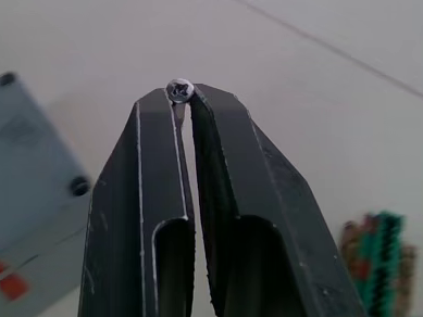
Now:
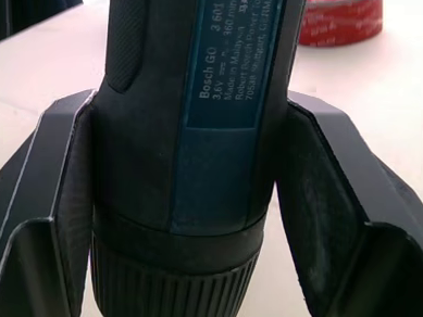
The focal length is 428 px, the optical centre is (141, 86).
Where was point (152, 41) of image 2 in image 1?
moved
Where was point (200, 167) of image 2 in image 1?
moved
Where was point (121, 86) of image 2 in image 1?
moved
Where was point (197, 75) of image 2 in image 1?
moved
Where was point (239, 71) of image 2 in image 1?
moved
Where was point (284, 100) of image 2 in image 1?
on the gripper
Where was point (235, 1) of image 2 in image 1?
out of view
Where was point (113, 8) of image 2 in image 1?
out of view
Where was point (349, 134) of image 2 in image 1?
on the gripper
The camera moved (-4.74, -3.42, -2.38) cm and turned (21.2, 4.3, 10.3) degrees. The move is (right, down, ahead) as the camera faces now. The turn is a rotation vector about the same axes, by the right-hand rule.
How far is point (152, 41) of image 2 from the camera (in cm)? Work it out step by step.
In image 1: it moved, so can't triangulate
Depth by eye ~ 6.9 cm
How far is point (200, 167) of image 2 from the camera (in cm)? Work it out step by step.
In image 1: it moved, so can't triangulate
Depth by eye ~ 7.5 cm
